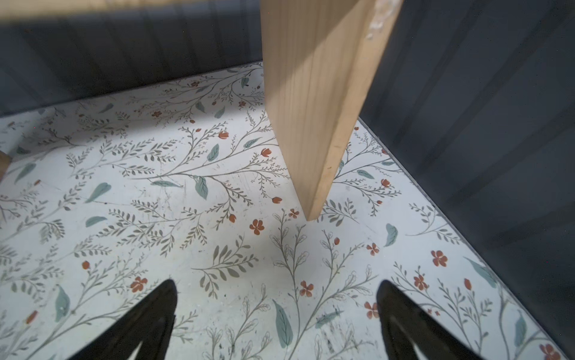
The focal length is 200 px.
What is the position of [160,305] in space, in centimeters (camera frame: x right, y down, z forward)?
(-4.4, 4.7, 7.7)

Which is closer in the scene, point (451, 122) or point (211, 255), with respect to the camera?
point (211, 255)

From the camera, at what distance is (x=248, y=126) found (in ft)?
1.053

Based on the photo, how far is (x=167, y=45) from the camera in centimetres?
37.7

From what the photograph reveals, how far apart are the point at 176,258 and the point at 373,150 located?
284 millimetres

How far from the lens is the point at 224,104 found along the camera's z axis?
1.149ft

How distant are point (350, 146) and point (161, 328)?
0.285 meters

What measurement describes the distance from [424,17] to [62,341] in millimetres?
484

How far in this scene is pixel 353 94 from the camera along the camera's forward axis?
107 millimetres

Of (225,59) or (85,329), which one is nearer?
(85,329)

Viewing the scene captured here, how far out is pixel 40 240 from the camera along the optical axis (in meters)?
0.224

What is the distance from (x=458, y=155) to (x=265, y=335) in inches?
11.39

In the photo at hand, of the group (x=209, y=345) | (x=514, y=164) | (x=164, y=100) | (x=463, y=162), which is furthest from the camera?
(x=164, y=100)

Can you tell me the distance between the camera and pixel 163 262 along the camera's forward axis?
212 mm

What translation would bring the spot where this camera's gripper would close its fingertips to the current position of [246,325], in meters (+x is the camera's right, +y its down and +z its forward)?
(-0.026, 0.077, 0.088)

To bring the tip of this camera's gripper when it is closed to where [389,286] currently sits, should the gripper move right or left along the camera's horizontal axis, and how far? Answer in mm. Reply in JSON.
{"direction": "right", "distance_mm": 50}

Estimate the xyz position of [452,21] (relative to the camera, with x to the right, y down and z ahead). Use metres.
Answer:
(0.188, -0.154, 0.216)

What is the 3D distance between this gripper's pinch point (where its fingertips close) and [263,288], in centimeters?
11.8

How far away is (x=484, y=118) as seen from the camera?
21.3 centimetres

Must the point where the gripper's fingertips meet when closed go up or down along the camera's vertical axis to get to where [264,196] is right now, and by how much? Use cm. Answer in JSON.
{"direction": "up", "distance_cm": 2.5}

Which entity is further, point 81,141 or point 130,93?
point 130,93

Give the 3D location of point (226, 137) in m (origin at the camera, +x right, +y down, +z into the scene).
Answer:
(-0.077, -0.053, 0.308)

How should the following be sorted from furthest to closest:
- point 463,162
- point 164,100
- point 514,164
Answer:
point 164,100 > point 463,162 > point 514,164

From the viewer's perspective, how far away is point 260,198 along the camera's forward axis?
25.2 cm

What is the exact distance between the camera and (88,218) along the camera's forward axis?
23.8cm

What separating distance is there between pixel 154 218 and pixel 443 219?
0.340 metres

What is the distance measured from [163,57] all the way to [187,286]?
0.388 metres
